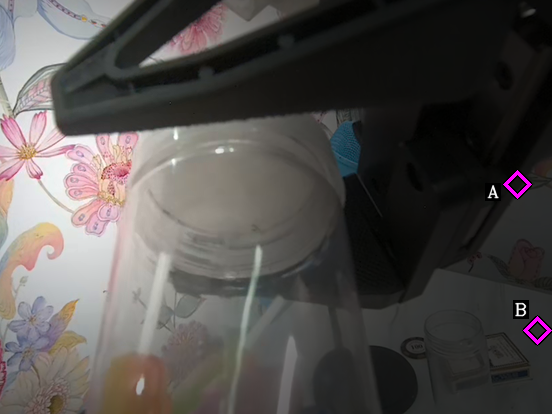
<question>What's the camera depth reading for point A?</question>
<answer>About 4.7 in.</answer>
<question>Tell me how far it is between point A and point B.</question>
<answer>It comes to 23.0 in.</answer>
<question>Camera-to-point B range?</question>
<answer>24.2 in or so.</answer>
